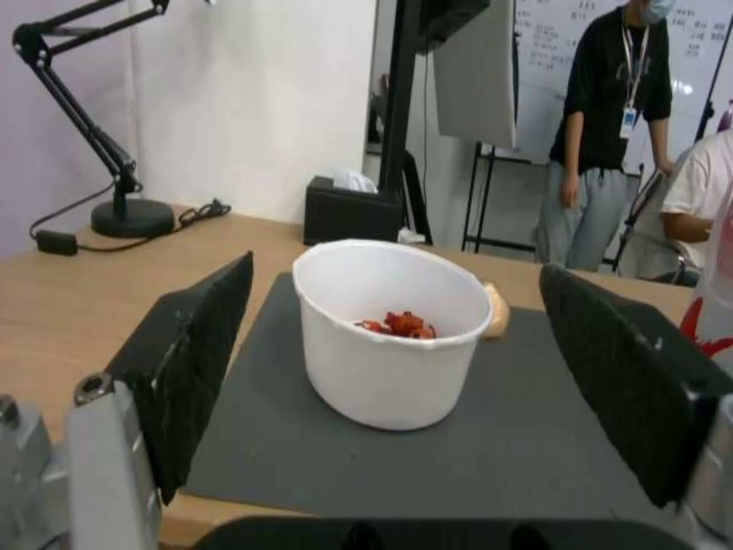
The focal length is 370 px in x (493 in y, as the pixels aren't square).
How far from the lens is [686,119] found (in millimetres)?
2732

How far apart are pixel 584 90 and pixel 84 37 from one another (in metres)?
2.19

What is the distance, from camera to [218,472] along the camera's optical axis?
317 mm

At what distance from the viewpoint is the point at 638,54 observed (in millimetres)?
1925

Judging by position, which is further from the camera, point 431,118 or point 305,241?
point 431,118

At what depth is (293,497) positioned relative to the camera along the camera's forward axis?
0.31m

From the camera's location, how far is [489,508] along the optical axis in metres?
0.32

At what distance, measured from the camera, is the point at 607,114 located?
2001mm

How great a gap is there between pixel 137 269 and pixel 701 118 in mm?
3659

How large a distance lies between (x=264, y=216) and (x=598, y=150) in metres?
1.97

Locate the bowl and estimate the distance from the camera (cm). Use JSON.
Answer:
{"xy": [382, 374], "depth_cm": 34.7}

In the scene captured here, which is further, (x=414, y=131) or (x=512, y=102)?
(x=414, y=131)

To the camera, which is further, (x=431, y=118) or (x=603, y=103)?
(x=431, y=118)

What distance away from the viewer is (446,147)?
9.572 ft

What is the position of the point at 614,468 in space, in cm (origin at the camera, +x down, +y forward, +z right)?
(14.9, 37.5, 25.4)

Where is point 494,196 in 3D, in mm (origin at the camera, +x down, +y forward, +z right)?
(-479, 2993, 1034)

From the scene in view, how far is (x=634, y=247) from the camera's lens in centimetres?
208.6

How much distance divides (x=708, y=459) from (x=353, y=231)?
715mm
